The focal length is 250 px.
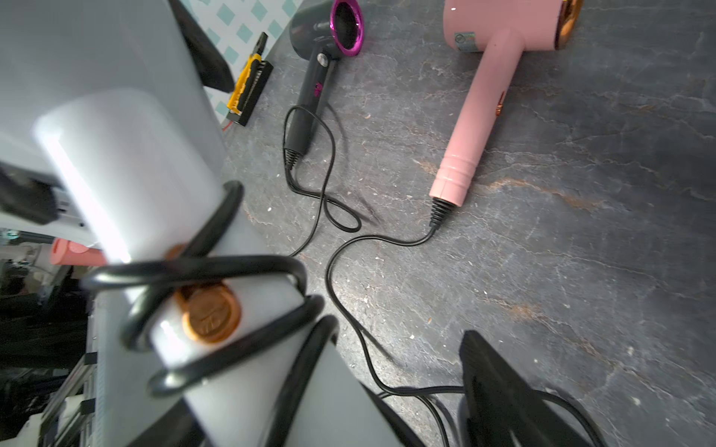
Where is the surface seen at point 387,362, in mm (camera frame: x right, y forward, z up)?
(38, 267, -145)

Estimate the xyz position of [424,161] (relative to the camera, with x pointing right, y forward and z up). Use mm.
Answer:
(88, 303, 63)

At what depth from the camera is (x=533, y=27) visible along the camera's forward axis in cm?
22.7

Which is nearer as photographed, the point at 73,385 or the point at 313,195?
the point at 313,195

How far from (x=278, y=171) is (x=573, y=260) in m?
0.417

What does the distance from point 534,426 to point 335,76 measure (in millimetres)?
468

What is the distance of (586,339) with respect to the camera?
0.192 m

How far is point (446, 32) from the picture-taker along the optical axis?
0.280 metres

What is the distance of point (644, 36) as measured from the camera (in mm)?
219

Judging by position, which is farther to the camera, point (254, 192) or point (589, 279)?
point (254, 192)

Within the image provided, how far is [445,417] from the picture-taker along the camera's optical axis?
0.227m

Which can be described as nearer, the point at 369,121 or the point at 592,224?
the point at 592,224

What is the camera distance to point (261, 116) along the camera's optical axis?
0.534 metres

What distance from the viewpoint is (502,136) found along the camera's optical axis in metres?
0.262

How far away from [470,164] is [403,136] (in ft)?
0.360

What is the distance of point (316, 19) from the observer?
0.382 meters

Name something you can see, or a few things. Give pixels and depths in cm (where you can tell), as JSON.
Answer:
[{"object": "black cord", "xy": [217, 266]}, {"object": "pink dryer", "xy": [503, 34], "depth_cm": 24.1}, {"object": "black-magenta dryer", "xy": [321, 50], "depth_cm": 40.0}]

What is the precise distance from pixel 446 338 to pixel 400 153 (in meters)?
0.206
